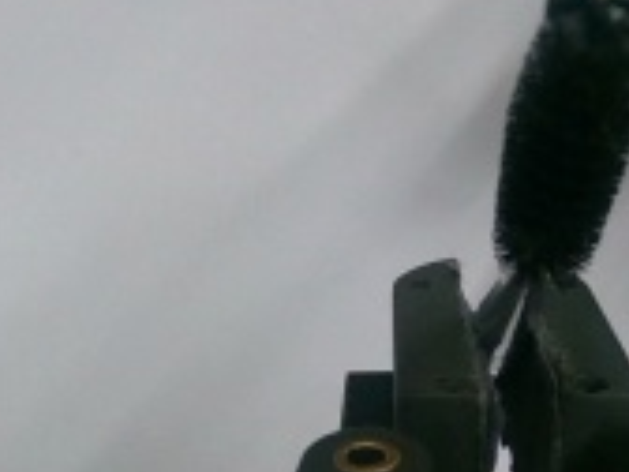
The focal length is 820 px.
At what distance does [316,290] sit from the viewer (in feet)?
0.911

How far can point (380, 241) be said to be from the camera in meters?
0.293

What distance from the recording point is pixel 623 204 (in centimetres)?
31.9

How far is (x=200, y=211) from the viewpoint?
29.1 cm

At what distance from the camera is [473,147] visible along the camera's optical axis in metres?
0.326

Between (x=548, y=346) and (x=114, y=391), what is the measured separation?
18.6cm

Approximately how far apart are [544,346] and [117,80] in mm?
264

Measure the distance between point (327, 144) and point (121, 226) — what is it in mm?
84

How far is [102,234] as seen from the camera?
0.280 metres

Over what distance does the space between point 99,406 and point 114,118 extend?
11.4cm

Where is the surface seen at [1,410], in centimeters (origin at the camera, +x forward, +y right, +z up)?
(24.1, -8.8, -5.0)

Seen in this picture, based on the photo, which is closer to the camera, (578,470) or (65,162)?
(578,470)

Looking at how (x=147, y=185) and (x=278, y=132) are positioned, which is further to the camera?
(x=278, y=132)

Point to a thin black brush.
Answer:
(570, 125)

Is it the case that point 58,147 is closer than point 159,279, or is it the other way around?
point 159,279

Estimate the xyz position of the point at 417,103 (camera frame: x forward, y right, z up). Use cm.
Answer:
(33.6, 4.3, 5.5)

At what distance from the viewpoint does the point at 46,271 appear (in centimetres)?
27.0

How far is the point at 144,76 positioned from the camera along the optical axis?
12.75 inches
